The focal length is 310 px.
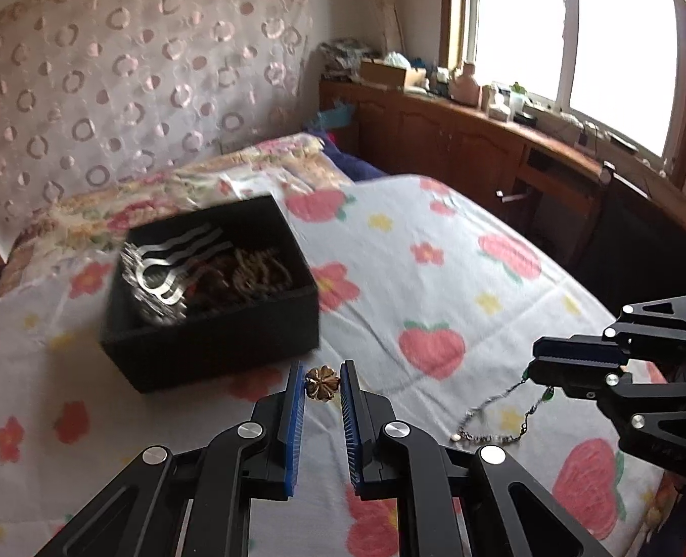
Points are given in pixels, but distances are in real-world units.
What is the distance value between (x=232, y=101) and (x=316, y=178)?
1160 millimetres

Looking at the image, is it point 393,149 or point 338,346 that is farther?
point 393,149

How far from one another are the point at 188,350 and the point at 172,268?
0.294ft

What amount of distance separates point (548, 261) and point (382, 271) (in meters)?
0.206

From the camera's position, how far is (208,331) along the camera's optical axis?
14.9 cm

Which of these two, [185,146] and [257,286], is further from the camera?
[185,146]

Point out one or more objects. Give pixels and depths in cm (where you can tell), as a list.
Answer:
- bed (424, 263): 28.0 cm
- thin chain bracelet (490, 417)
- silver hair comb (162, 265): 20.4 cm
- small gold flower-shaped ornament (322, 382): 12.2 cm
- black box (202, 349): 15.6 cm

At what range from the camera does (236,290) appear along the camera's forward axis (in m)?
0.216

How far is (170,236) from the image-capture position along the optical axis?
225mm

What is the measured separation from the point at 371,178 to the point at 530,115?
0.974 metres

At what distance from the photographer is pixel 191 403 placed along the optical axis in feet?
0.537

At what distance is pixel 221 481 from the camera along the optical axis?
0.179 ft

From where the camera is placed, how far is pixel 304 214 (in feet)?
1.088

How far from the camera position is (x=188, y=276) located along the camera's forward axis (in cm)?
22.1

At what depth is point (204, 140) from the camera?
1.707m

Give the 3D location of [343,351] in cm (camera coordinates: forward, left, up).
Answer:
(20.3, 0.0, -4.8)

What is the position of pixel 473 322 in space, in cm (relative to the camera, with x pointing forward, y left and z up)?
(22.8, -10.3, -3.3)

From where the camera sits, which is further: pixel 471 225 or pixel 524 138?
pixel 524 138
